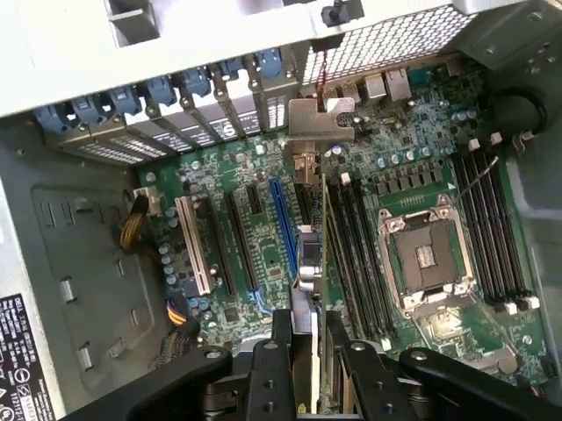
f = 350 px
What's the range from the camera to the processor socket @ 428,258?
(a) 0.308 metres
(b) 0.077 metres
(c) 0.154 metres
(a)
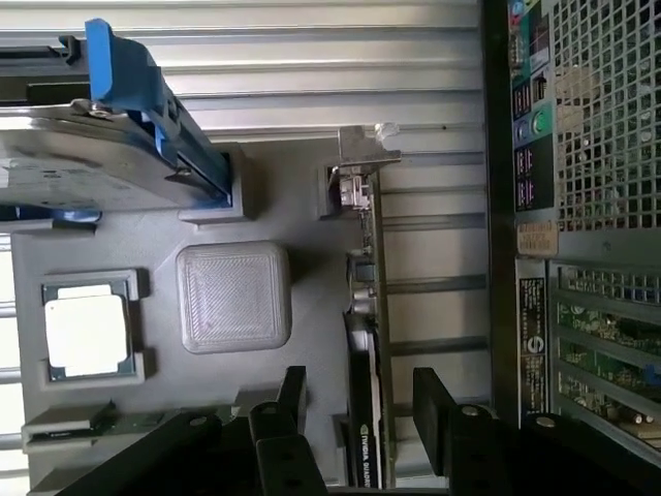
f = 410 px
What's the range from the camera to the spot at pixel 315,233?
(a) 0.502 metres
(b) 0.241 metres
(b)
